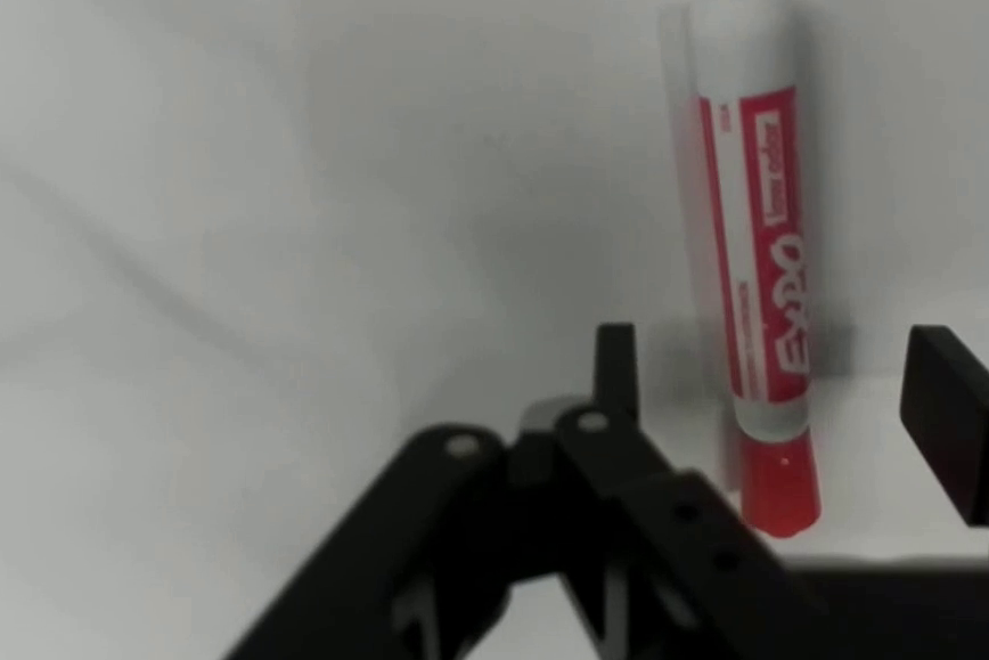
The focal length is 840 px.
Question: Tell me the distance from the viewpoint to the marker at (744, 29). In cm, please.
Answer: About 16.1 centimeters from the camera.

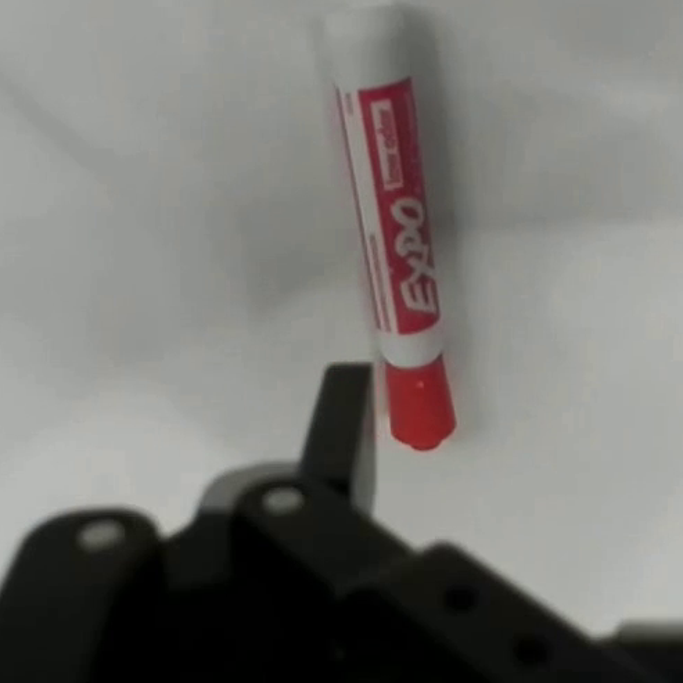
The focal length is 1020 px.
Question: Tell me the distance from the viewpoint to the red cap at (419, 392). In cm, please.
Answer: About 27.8 centimeters from the camera.

